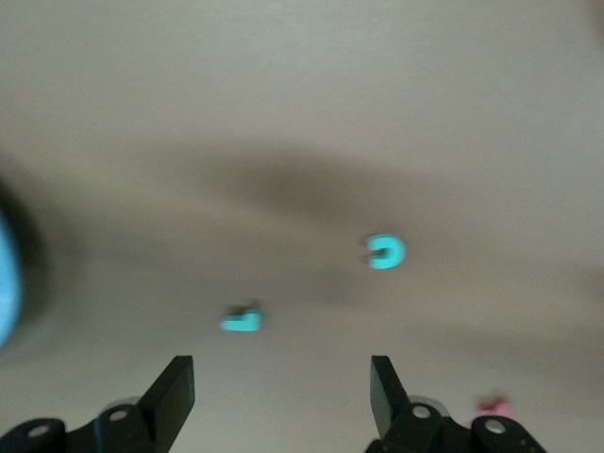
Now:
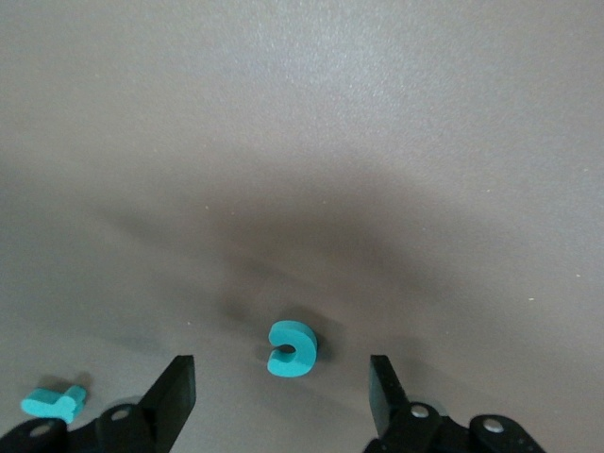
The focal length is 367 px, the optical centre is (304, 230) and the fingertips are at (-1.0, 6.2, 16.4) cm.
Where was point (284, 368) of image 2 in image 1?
[384, 262]
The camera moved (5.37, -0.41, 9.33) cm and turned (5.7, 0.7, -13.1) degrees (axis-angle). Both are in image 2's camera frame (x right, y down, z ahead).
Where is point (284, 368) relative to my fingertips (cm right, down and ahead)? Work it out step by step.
Same point in image 1: (384, 262)
Lens distortion: small
Corrected for the turn = (384, 262) rotated by (-5.7, -0.7, 13.1) degrees = (367, 316)
Parallax in x = 367 - 284 = 83 px
Pixels from centre = 367 - 304 = 63 px
Depth = (focal length · move right - pixels from centre · move ahead) / parallax = (367 · 5.37 - 63 · 9.33) / 83 = (1970.79 - 587.79) / 83 = 1383 / 83 = 16.7 cm
Right of the camera = (x - centre x) · depth / focal length = (284 - 304) · 16.7 / 367 = -0.9 cm
Down from the camera = (y - centre y) · depth / focal length = (368 - 230) · 16.7 / 367 = 6.3 cm
From the fingertips = (right, down, depth) - fingertips = (-0.9, 6.3, 16.7) - (-1.0, 6.2, 16.4) = (0.1, 0.1, 0.3) cm
Between the fingers? yes
